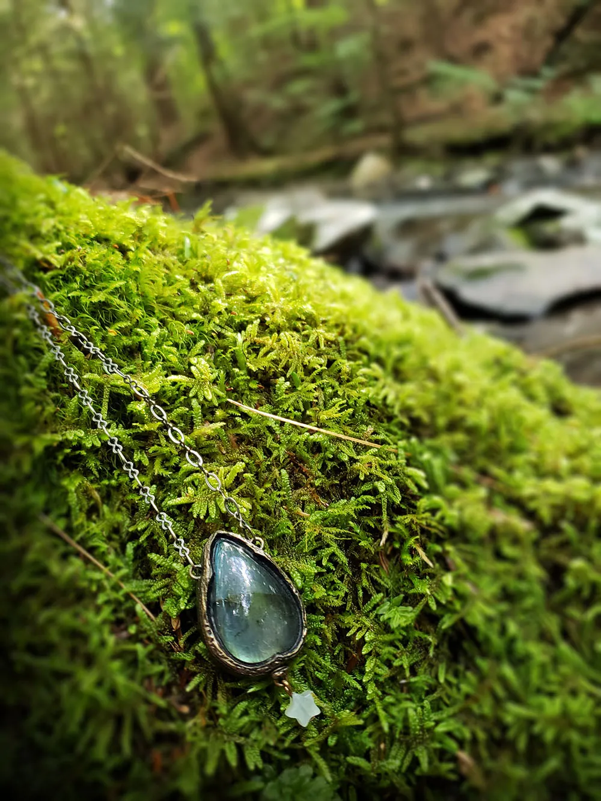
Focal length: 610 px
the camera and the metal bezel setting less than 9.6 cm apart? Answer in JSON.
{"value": false}
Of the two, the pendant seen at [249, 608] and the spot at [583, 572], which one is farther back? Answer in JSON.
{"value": "spot at [583, 572]"}
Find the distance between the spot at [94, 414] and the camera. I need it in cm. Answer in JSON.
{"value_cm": 14.6}
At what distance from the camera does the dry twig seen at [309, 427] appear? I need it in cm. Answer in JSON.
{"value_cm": 16.3}
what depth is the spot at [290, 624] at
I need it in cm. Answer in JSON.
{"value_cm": 14.2}
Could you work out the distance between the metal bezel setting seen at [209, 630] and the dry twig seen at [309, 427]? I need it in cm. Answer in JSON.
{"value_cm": 5.7}
